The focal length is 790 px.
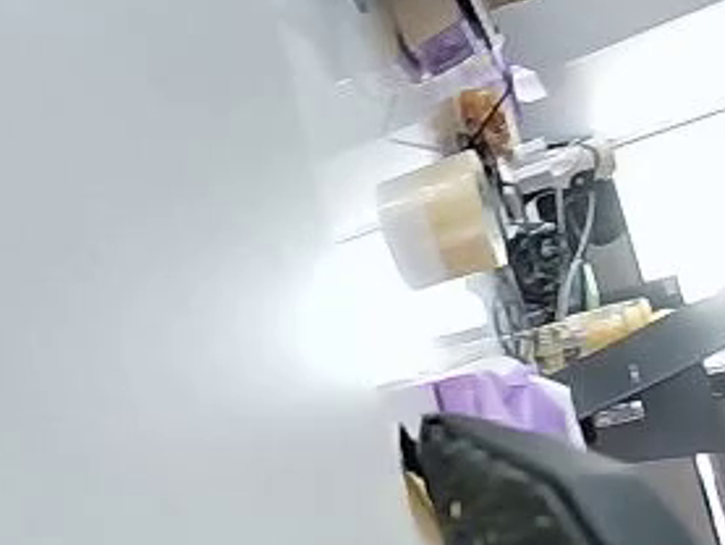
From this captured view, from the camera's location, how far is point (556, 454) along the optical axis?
0.259 feet

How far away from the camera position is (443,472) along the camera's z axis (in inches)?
3.64

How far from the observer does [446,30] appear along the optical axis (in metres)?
0.862

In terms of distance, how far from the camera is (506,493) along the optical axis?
7.7 cm

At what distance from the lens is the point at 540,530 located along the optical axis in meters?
0.070

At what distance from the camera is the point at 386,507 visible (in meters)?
0.429

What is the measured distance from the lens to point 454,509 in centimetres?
9.0

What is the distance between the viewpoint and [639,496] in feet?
0.232

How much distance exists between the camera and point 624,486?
0.072 meters
